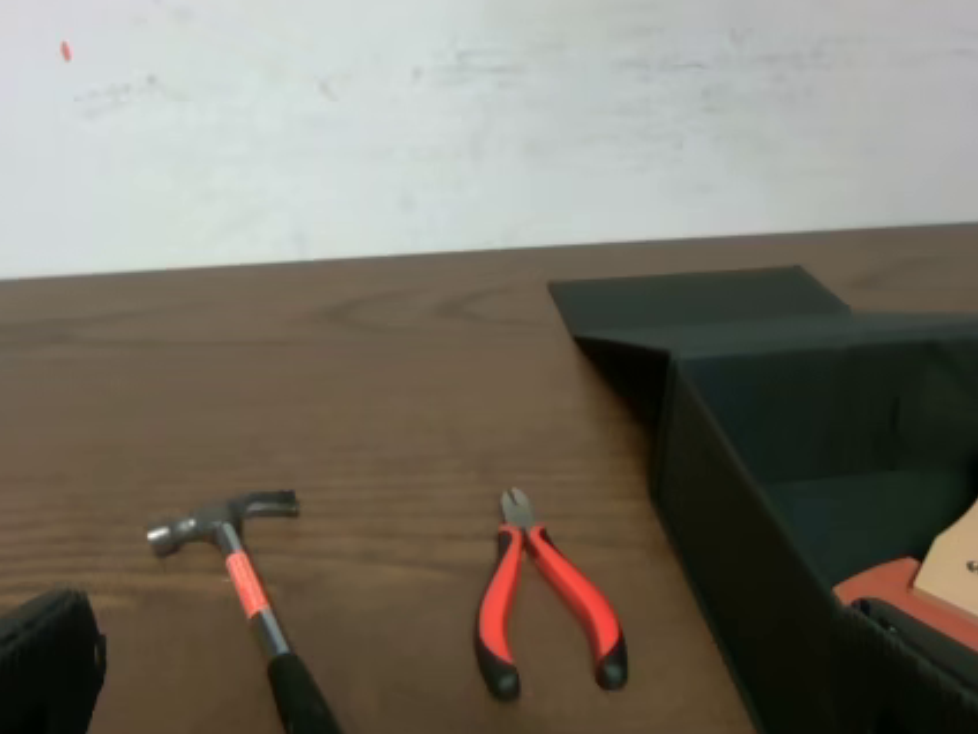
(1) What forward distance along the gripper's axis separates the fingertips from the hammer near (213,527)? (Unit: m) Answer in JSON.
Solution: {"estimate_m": 0.203}
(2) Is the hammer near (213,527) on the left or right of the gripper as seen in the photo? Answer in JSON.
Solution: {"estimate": "left"}
